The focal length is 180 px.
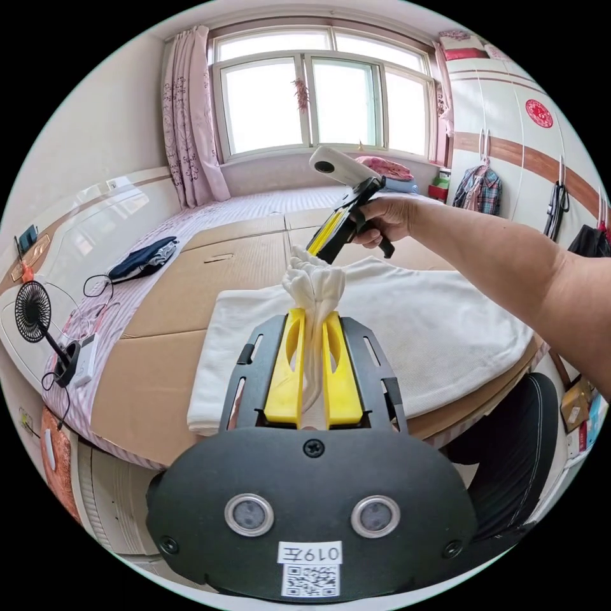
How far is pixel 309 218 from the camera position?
1031 mm

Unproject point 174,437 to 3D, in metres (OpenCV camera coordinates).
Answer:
(-0.258, 0.244, 0.235)

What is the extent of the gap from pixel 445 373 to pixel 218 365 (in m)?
0.475

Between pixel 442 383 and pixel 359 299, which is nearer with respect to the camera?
pixel 442 383

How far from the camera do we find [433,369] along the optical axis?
301 mm

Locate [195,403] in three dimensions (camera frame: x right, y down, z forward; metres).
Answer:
(-0.221, 0.180, 0.281)

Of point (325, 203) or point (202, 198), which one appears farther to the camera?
point (202, 198)

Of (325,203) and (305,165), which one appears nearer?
(325,203)

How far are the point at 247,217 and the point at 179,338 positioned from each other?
1.254m

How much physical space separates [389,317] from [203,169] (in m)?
2.888

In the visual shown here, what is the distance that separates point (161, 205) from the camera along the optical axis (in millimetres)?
1559

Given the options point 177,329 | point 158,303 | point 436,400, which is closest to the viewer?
point 436,400

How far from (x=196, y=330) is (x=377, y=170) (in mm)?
2556

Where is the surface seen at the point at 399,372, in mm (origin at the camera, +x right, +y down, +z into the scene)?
(177, 119, 313)

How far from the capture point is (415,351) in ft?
1.108

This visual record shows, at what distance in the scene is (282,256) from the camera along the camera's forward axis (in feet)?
2.303

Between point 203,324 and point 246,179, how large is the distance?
2.708 meters

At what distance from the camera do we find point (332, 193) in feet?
5.899

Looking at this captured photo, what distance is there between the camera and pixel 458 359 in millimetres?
300

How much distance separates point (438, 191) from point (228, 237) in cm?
357.2

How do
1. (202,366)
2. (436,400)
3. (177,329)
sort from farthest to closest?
(177,329), (202,366), (436,400)

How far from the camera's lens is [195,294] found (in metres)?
0.559

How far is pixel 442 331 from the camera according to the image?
359 mm
